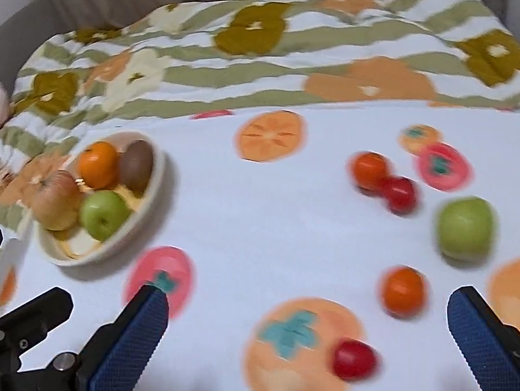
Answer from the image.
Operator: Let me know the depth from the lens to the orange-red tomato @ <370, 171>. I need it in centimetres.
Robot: 29.6 centimetres, roughly.
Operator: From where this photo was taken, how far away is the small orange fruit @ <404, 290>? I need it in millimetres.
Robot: I'd estimate 224 millimetres.
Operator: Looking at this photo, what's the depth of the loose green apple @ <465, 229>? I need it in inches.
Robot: The camera is 9.0 inches from the loose green apple @ <465, 229>.
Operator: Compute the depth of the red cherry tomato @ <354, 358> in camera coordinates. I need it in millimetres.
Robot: I'd estimate 207 millimetres.
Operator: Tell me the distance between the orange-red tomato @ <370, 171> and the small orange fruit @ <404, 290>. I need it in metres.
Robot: roughly 0.116 metres
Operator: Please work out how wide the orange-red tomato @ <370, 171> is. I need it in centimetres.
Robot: Approximately 3.7 centimetres.
